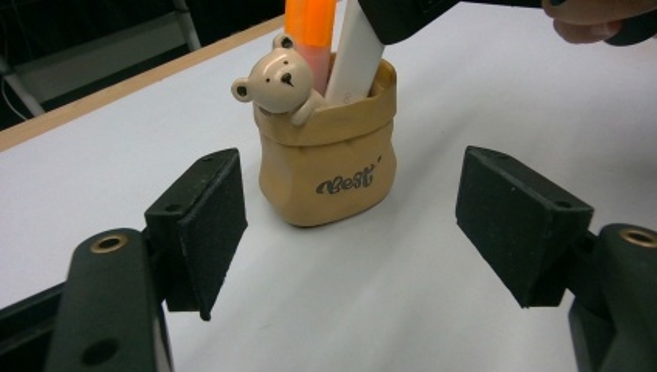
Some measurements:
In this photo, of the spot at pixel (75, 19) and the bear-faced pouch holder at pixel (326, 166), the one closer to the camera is the bear-faced pouch holder at pixel (326, 166).
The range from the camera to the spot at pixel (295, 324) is one hundred sixty-two millimetres.
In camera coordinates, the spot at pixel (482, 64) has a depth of three hundred forty-three millimetres.
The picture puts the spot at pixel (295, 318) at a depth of one hundred sixty-four millimetres.
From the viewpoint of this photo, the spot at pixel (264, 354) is one hundred fifty-three millimetres away.
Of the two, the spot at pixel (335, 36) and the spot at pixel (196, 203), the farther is the spot at pixel (335, 36).
